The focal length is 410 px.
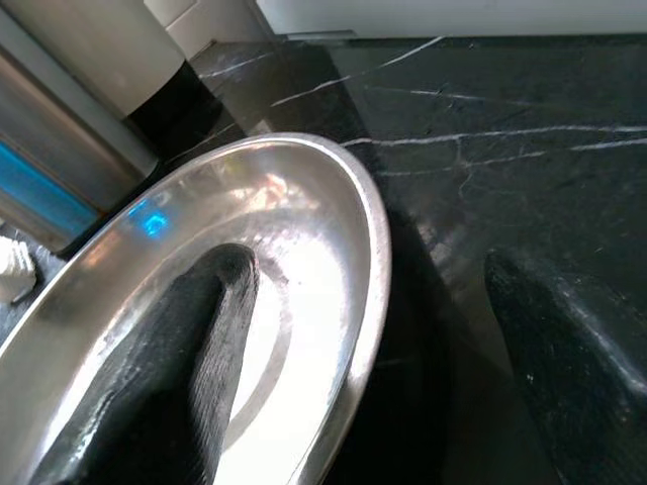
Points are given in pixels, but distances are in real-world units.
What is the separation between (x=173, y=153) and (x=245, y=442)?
26.4 centimetres

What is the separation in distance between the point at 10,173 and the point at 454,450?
0.290 m

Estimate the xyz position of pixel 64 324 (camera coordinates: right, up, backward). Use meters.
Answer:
(-0.128, -0.048, -0.198)

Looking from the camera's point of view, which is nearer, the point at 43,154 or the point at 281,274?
the point at 281,274

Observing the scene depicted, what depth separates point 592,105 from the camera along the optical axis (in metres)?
0.149

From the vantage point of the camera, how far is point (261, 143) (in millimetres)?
181

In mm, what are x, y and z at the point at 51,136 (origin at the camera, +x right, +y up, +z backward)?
(-172, 59, -255)

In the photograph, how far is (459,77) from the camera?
0.658 ft

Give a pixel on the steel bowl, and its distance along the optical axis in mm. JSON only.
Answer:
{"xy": [304, 254], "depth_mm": 166}

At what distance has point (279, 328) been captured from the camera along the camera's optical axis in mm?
149

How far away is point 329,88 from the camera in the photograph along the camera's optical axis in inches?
10.47

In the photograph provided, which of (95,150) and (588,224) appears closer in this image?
(588,224)

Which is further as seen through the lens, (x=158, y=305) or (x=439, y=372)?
(x=439, y=372)

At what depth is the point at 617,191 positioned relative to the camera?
0.124 metres

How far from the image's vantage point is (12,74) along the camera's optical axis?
238 millimetres

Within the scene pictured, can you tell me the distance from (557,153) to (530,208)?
26mm

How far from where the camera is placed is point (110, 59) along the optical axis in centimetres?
30.7
